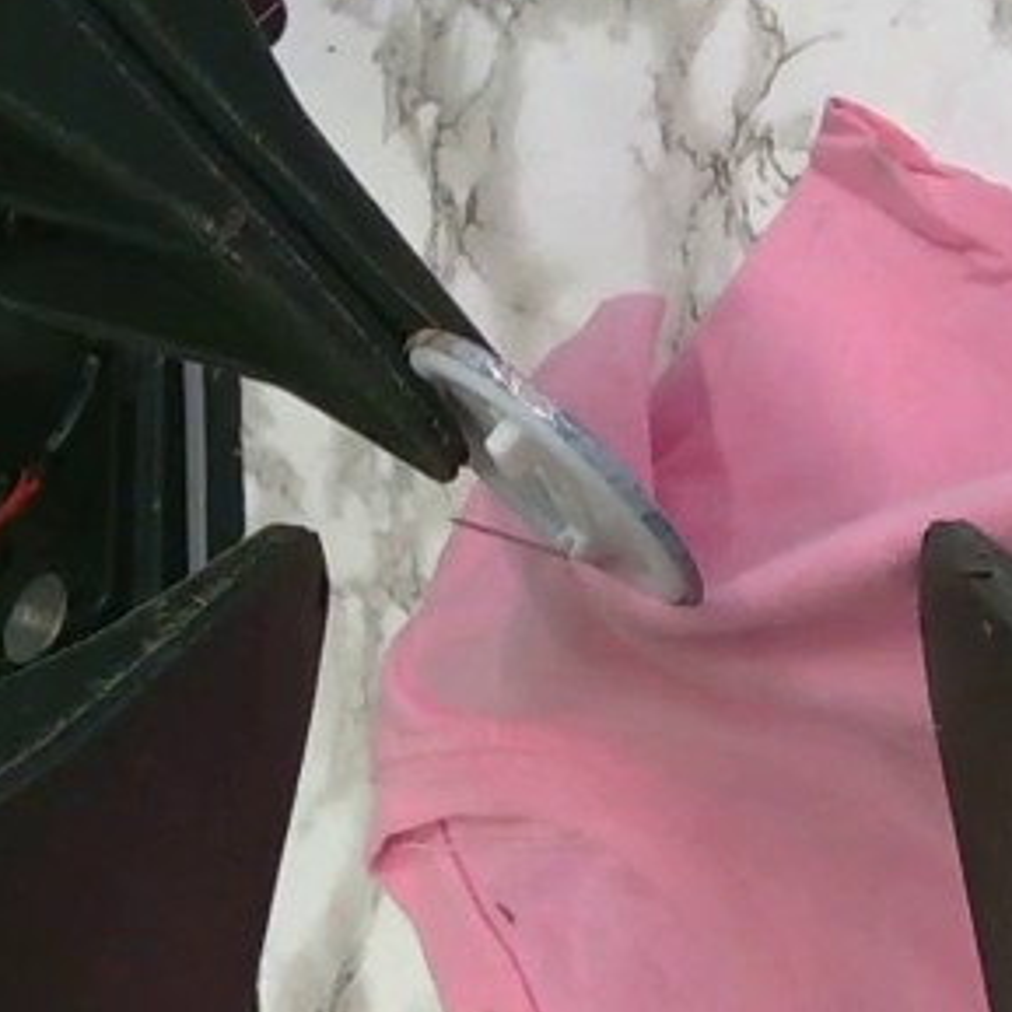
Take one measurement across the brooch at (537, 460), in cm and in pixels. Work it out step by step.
Real size ≈ 4.1 cm
Edge pixels: (414, 337), (682, 605)
Apparent size = √((682 - 414)² + (605 - 337)²) = 379 px
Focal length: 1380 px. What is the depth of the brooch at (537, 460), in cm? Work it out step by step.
Distance from the camera = focal length × real size / apparent size = 1380 × 4.1 / 379 = 14.9 cm
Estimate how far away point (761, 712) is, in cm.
27.8
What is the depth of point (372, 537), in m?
0.388
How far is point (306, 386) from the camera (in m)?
0.167
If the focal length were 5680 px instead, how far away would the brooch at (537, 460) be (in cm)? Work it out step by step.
Distance from the camera = focal length × real size / apparent size = 5680 × 4.1 / 379 = 61.4 cm
